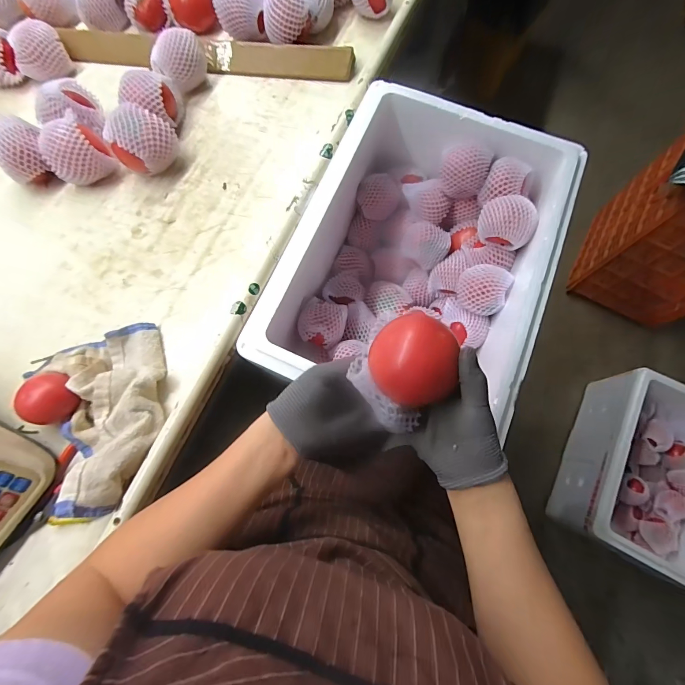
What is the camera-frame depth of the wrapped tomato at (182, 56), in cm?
57.6
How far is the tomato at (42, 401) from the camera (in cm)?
42.5
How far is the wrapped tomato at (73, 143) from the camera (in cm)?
52.1
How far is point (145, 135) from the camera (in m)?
0.494
